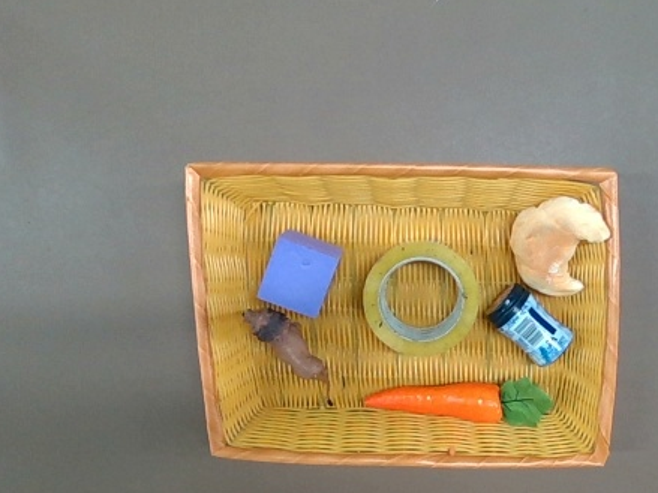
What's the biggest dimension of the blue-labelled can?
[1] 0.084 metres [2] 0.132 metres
[1]
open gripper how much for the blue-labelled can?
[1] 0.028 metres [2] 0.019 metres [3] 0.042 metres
[3]
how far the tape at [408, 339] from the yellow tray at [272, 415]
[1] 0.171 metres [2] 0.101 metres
[1]
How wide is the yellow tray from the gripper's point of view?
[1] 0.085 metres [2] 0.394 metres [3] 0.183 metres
[2]
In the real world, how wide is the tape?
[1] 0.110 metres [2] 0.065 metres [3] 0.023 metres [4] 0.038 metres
[1]
